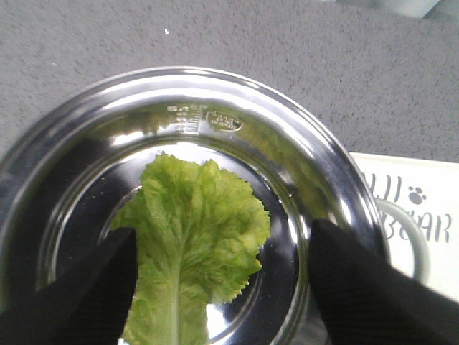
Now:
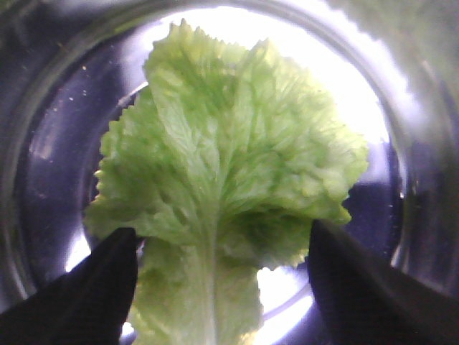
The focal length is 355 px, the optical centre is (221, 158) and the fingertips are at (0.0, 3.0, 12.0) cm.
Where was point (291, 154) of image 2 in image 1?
[225, 226]
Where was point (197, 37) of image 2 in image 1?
[171, 160]
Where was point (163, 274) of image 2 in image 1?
[146, 303]
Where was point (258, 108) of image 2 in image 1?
[205, 200]
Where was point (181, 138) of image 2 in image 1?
[159, 218]
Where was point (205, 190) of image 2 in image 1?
[173, 249]
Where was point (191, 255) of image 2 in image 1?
[164, 290]
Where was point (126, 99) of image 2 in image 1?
[127, 196]
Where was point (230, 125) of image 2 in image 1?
[189, 210]
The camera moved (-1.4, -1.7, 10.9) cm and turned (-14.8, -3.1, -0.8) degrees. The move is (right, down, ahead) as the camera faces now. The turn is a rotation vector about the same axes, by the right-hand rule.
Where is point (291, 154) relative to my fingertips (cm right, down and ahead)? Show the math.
Match in image 1: (225, 226)
Lens distortion: small
Without the rotation = (225, 226) rotated by (14.8, 3.1, 0.8) degrees = (244, 134)
Shift in x = 244 - 291 = -47 px
Pixels from centre = 244 - 221 = 23 px
Depth = (focal length * move right - pixels from centre * move ahead) / shift = (355 * (-1.4) - 23 * 10.9) / (-47) = (-497 - 250.7) / (-47) = -747.7 / (-47) = 15.9 cm
Right of the camera = (x - centre x) * depth / focal length = (291 - 221) * 15.9 / 355 = 3.1 cm
Down from the camera = (y - centre y) * depth / focal length = (154 - 158) * 15.9 / 355 = -0.2 cm
Offset = (right, down, depth) - fingertips = (3.1, -0.2, 15.9) - (0.0, 3.0, 12.0) = (3.1, -3.2, 3.9) cm
Between the fingers? no
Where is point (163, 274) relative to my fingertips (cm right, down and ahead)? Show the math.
Match in image 1: (146, 303)
Lens distortion: small
Without the rotation = (146, 303) rotated by (14.8, 3.1, 0.8) degrees = (169, 203)
Shift in y = 203 - 274 = -71 px
Pixels from centre = 203 - 158 = 45 px
Depth = (focal length * move down - pixels from centre * move ahead) / shift = (355 * (-1.7) - 45 * 10.9) / (-71) = (-603.5 - 490.5) / (-71) = -1094 / (-71) = 15.4 cm
Right of the camera = (x - centre x) * depth / focal length = (163 - 221) * 15.4 / 355 = -2.5 cm
Down from the camera = (y - centre y) * depth / focal length = (274 - 158) * 15.4 / 355 = 5.0 cm
Offset = (right, down, depth) - fingertips = (-2.5, 5.0, 15.4) - (0.0, 3.0, 12.0) = (-2.5, 2.0, 3.4) cm
Between the fingers? no
